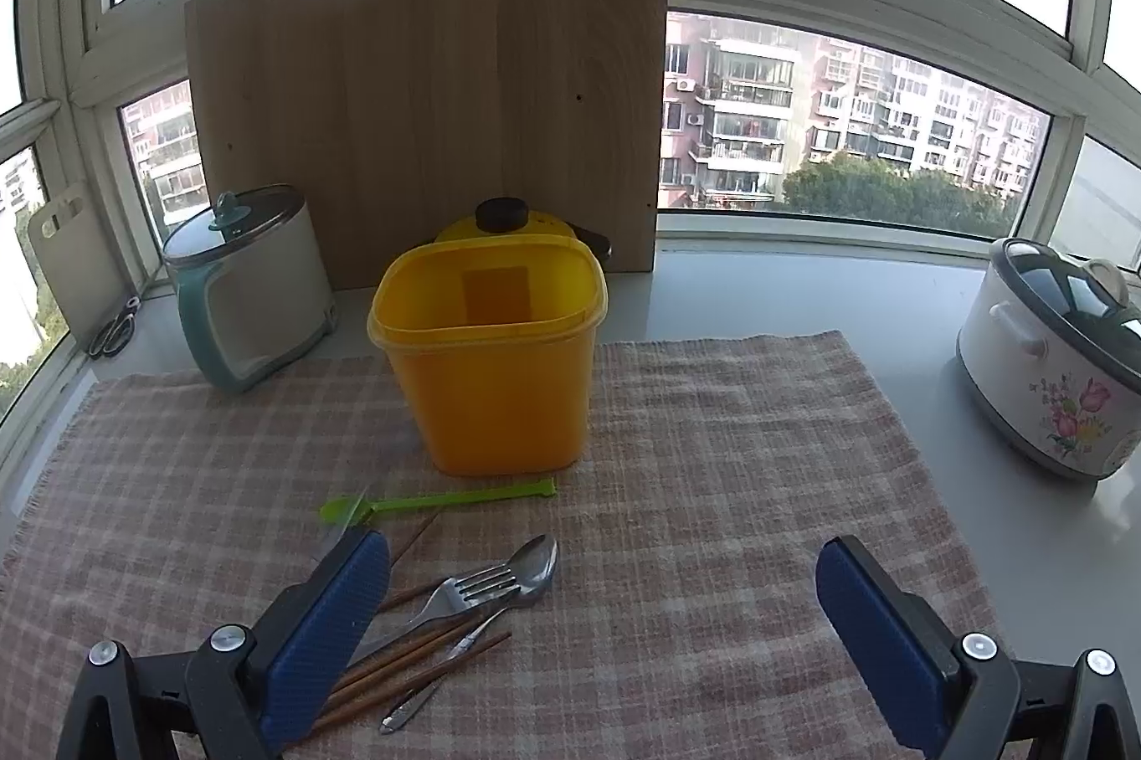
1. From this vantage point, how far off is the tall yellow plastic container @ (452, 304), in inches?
Close to 15.0 in.
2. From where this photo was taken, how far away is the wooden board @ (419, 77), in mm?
It's roughly 445 mm from the lens.
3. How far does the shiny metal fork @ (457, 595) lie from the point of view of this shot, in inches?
About 11.4 in from the camera.
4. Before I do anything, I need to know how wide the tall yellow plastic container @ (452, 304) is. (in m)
0.122 m
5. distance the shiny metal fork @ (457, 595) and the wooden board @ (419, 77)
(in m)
approx 0.485 m
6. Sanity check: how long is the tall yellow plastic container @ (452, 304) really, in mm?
Roughly 172 mm.
